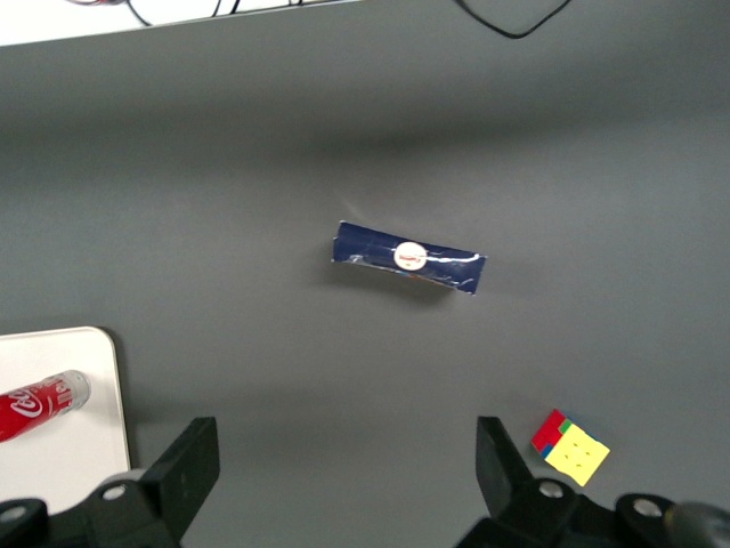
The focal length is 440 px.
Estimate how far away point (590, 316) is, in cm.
57.4
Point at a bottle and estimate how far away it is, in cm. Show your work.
Position in the image: (29, 405)
Opposite edges: (32, 384), (48, 419)
Size in pixels = sqrt((48 - 32)^2 + (419 - 384)^2) = 38 px
Actual size ≈ 4.7 cm
Depth = focal length * actual size / size in pixels = 440 * 4.7 / 38 = 54.4 cm
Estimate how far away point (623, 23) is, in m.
0.561
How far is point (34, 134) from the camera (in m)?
0.582
